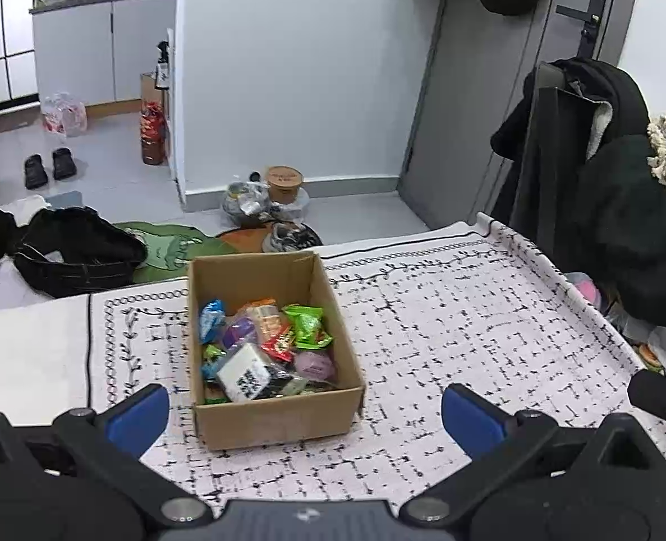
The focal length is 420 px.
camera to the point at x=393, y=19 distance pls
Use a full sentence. Seen from the camera, the point at x=393, y=19 lies at a depth of 130.7 centimeters.
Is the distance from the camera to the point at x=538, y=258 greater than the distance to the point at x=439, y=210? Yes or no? No.
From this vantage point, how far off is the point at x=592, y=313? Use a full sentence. From where the picture was taken, the point at x=592, y=313 is about 54.4 centimeters away.
